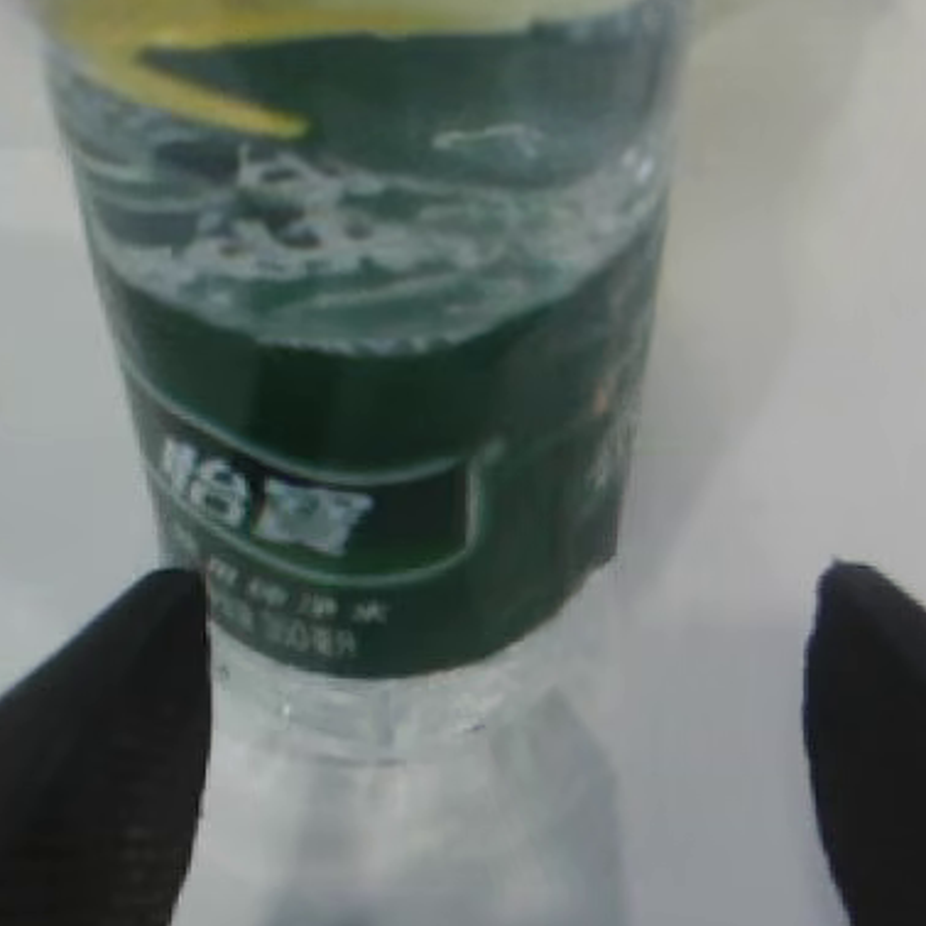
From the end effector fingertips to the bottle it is 0.022 m.
